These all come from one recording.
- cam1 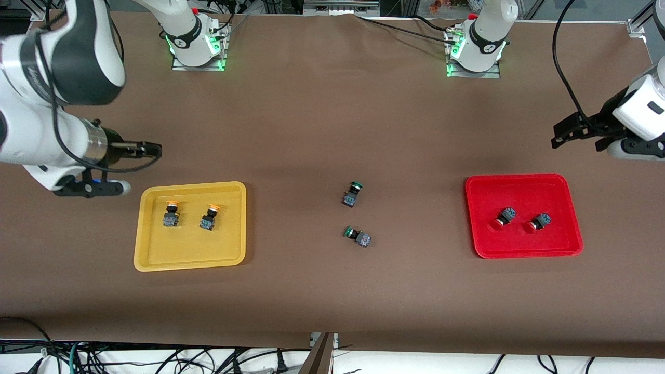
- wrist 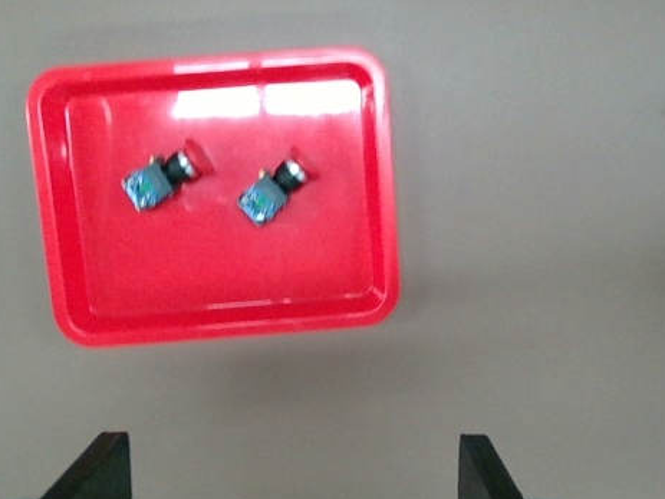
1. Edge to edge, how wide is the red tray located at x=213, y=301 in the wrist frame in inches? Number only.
13.1
